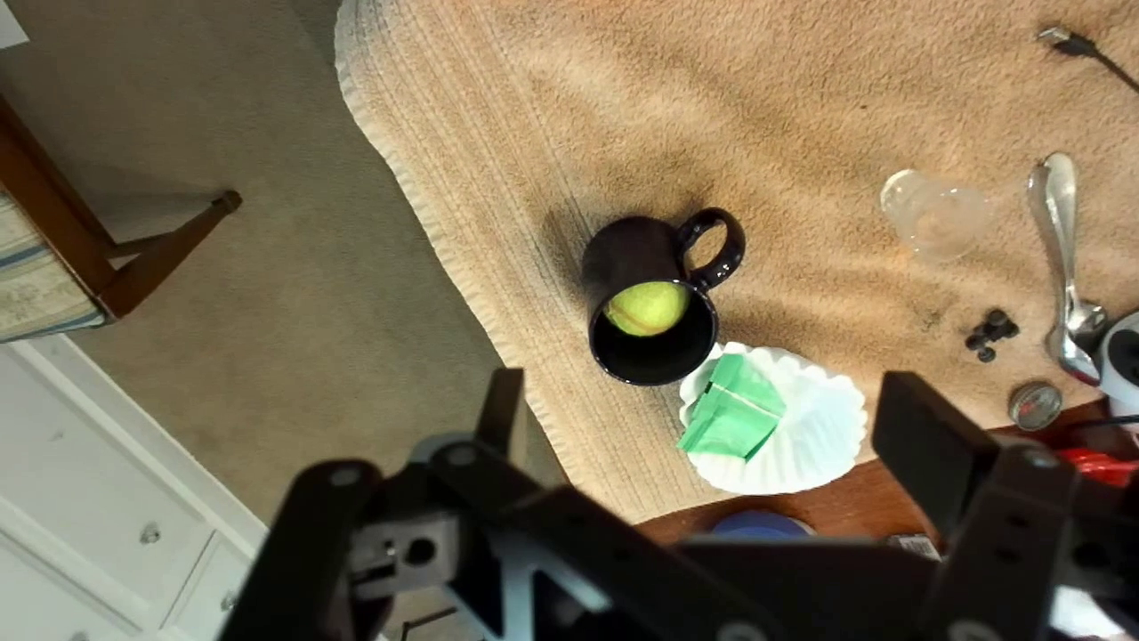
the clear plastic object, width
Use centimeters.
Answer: 5.6
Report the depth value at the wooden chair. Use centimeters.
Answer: 85.4
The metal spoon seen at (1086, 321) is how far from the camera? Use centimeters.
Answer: 52.4
